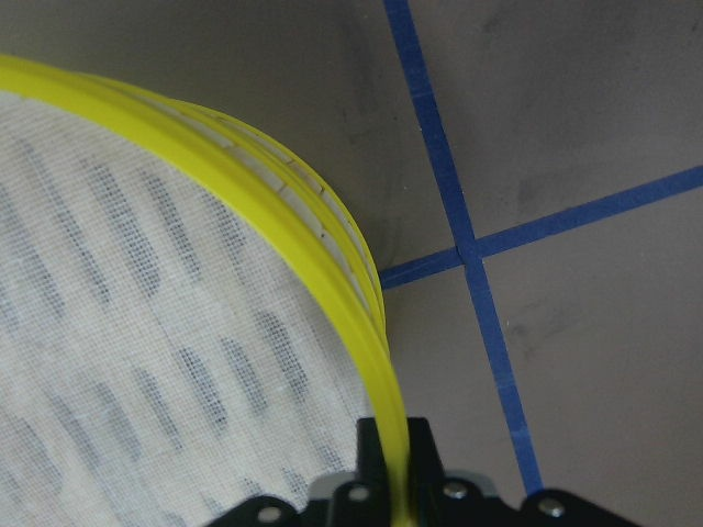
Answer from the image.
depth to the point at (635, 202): 243 mm
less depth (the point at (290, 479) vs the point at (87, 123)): The point at (87, 123)
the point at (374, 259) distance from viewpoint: 246 mm
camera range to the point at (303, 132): 231 mm
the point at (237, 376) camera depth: 198 mm
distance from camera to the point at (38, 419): 201 mm
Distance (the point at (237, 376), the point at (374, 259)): 86 mm
